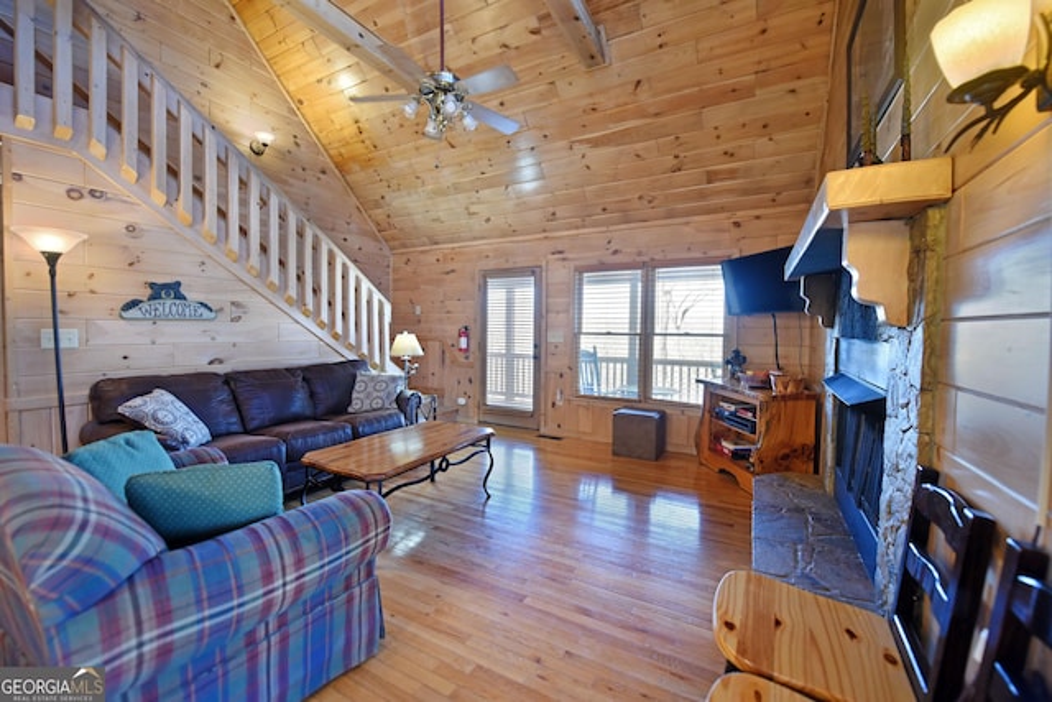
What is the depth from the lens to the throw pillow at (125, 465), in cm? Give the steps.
Edge pixels: (65, 456), (175, 468)
Physical size parallel to the image plane ≈ 39.5 cm
Apparent size = √((175 − 65)² + (468 − 456)²) = 111 px
Focal length ≈ 440 px
Depth = focal length × physical size / apparent size = 440 × 39.5 / 111 = 156.6 cm
